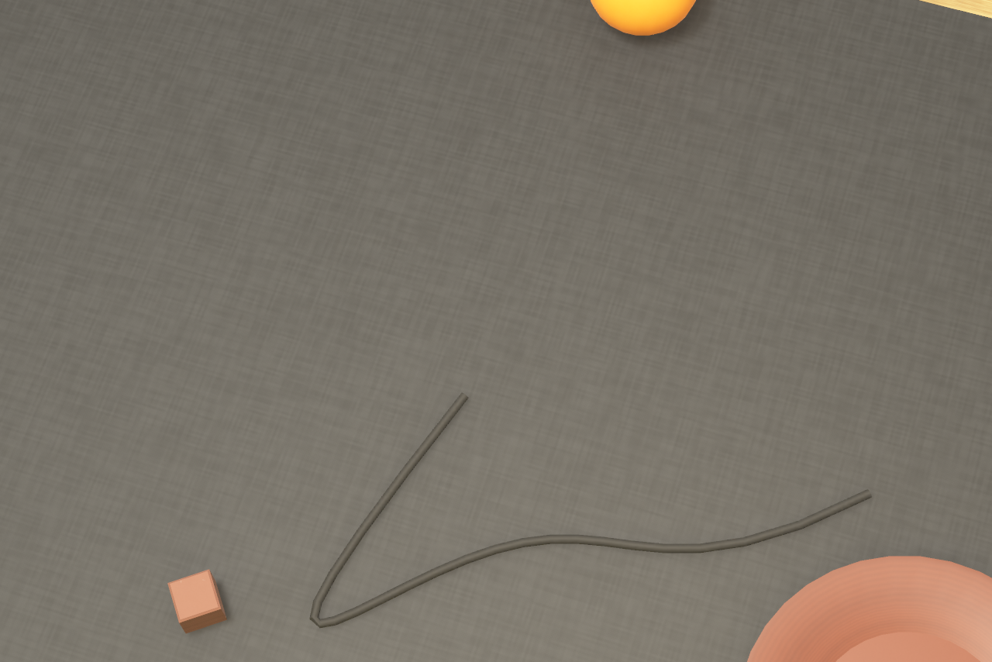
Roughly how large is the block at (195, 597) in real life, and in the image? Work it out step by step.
Physical span ~ 3.4 cm
Opposite edges: (188, 576), (205, 626)
Span in the image = sqrt((205 - 188)**2 + (626 - 576)**2) = 53 px
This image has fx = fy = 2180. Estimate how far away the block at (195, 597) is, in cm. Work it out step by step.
Distance from the camera = focal length * physical span / span in the image = 2180 * 3.4 / 53 = 139.8 cm
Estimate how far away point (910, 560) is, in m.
1.378
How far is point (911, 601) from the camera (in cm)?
137.2
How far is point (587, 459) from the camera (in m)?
1.429
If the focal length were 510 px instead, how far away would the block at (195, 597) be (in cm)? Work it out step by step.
Distance from the camera = focal length * physical span / span in the image = 510 * 3.4 / 53 = 32.7 cm
